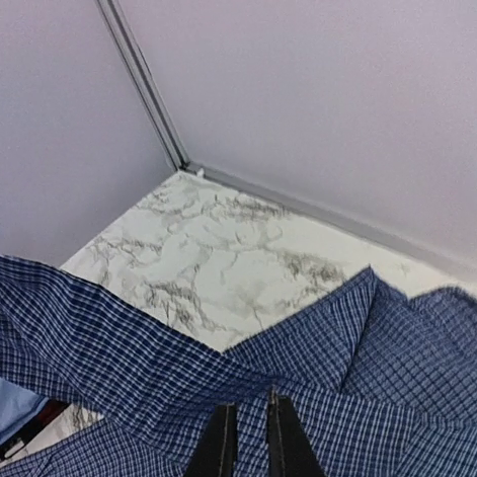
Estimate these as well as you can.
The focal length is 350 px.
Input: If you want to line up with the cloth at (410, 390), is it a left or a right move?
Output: Right.
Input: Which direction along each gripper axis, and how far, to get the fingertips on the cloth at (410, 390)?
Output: Right by 5.7 inches; down by 5.3 inches; forward by 4.3 inches.
